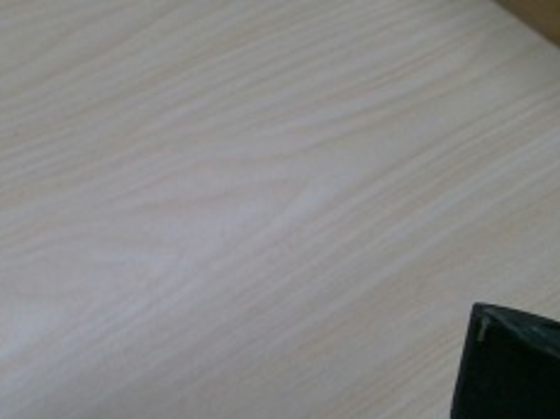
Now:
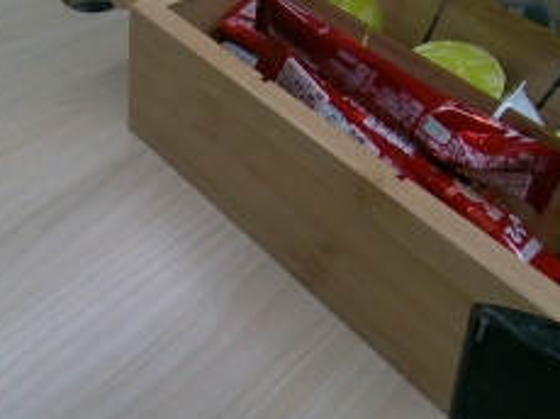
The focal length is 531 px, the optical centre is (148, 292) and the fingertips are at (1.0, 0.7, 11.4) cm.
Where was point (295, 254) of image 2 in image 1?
[557, 6]
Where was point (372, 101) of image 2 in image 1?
out of view
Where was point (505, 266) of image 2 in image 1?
out of view
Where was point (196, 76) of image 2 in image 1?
out of view
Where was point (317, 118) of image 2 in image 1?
out of view
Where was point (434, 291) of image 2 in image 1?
out of view
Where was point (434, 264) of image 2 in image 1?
out of view
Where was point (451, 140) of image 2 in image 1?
out of view
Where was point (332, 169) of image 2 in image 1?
out of view
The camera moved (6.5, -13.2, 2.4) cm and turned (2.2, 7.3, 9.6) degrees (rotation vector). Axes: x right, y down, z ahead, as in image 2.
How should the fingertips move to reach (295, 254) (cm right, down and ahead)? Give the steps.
In image 1: (557, 6)
Lens distortion: small
Corrected for the turn = (557, 6) rotated by (-2.2, -7.3, -9.6) degrees = (407, 0)
Shift in y = 0 − 254 = -254 px
Pixels from centre = 0 − 292 = -292 px
Depth = (focal length × move down − pixels from centre × move ahead) / shift = (531 × (-13.2) − (-292) × 2.4) / (-254) = (-7009.2 − (-700.8)) / (-254) = -6308.4 / (-254) = 24.8 cm
Right of the camera = (x − centre x) × depth / focal length = (295 − 148) × 24.8 / 531 = 6.9 cm
Down from the camera = (y − centre y) × depth / focal length = (254 − 292) × 24.8 / 531 = -1.8 cm
Offset = (right, down, depth) − fingertips = (6.9, -1.8, 24.8) − (1.0, 0.7, 11.4) = (5.9, -2.5, 13.4) cm
Would closing now pinch that exact spot? no
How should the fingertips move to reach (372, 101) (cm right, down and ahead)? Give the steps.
In image 1: out of view, so can't triangulate
Depth ≈ 21.9 cm
Right of the camera = (x − centre x) × depth / focal length = (372 − 148) × 21.9 / 531 = 9.2 cm
Down from the camera = (y − centre y) × depth / focal length = (101 − 292) × 21.9 / 531 = -7.9 cm
Offset = (right, down, depth) − fingertips = (9.2, -7.9, 21.9) − (1.0, 0.7, 11.4) = (8.2, -8.6, 10.5) cm
Would closing now pinch that exact spot? no
